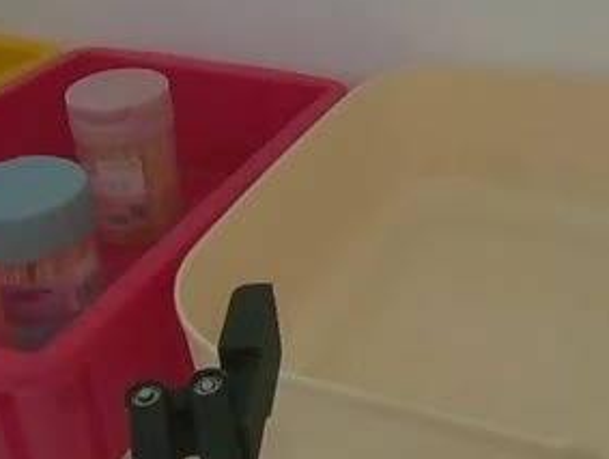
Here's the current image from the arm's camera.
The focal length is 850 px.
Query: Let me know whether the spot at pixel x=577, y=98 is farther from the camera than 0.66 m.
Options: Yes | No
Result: No
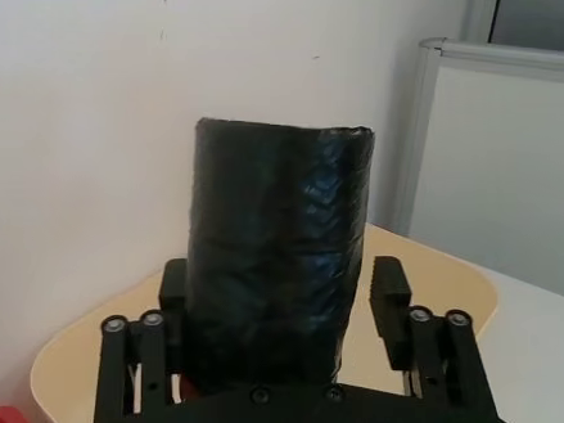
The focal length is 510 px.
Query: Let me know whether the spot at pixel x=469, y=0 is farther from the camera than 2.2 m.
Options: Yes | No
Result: No
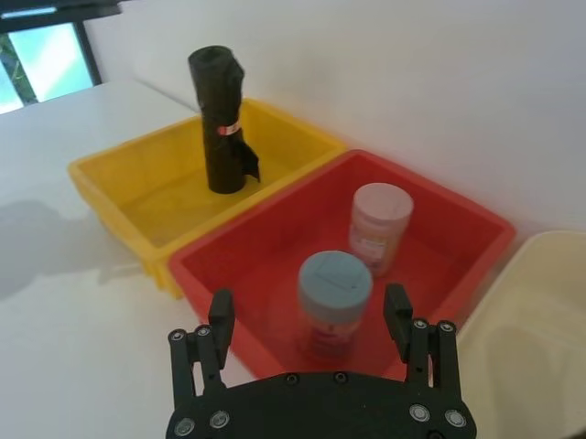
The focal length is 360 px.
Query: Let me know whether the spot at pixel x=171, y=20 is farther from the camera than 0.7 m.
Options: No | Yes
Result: No
